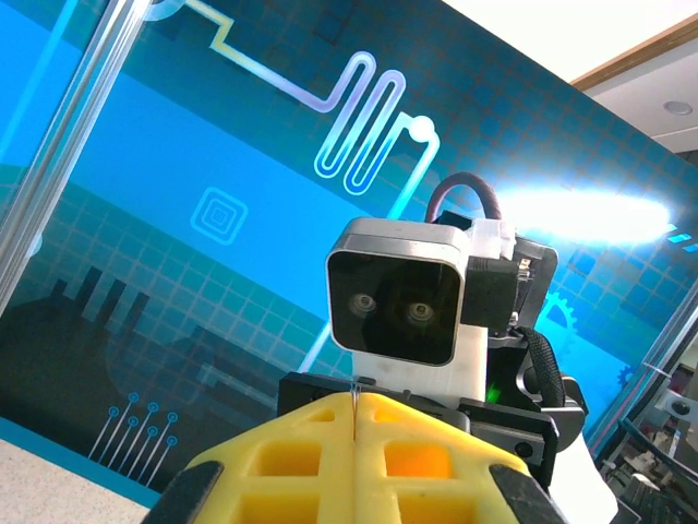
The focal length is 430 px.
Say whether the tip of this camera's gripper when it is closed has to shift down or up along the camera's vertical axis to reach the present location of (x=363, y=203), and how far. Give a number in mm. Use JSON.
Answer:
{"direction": "up", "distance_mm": 127}

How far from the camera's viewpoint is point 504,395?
241 millimetres

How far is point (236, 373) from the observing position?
28.23 inches

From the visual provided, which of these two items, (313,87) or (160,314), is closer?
(313,87)

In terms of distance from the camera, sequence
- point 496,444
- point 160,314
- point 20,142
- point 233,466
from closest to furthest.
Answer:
point 233,466 → point 496,444 → point 20,142 → point 160,314

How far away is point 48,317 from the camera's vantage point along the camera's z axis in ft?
2.278

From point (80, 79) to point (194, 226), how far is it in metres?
0.263

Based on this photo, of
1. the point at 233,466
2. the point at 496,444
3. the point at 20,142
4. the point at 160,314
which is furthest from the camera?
the point at 160,314

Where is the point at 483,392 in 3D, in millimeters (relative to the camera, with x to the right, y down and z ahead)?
(52, 50, 162)

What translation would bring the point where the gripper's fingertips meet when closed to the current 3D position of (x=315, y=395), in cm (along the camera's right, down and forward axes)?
(-1.4, 1.6, 6.4)

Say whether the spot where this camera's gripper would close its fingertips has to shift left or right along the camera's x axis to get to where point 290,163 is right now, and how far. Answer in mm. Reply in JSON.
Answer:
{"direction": "left", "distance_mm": 93}

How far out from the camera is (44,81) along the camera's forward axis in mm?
572

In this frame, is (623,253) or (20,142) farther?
(623,253)

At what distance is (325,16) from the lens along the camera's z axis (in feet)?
2.101

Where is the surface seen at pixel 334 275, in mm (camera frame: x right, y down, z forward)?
(-5, 4, 132)

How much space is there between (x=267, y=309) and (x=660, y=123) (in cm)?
295.9

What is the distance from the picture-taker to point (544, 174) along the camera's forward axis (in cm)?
68.5

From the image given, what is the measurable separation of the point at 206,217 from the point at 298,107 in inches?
8.92

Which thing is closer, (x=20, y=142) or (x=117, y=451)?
(x=20, y=142)

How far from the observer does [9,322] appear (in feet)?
2.276

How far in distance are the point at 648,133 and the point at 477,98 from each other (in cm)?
280.4

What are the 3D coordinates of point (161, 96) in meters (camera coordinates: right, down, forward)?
(-0.289, -0.254, 0.650)

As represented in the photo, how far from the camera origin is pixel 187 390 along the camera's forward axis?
0.718 metres

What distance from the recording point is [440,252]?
12.3 cm

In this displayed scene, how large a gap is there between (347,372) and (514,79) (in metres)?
0.546

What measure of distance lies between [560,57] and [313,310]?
8.627 ft

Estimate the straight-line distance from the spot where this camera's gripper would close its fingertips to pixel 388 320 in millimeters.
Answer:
47
